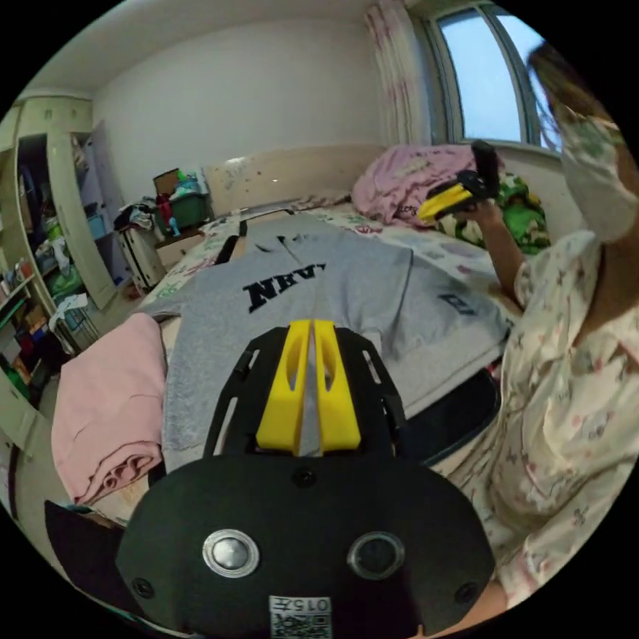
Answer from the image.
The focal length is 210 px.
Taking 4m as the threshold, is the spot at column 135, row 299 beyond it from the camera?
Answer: No
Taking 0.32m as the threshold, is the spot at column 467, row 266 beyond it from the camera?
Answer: Yes
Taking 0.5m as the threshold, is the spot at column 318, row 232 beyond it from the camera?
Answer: Yes
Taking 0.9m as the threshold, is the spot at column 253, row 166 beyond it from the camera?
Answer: Yes
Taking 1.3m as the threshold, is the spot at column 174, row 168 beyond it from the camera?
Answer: Yes
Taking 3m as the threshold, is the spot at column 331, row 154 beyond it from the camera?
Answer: No
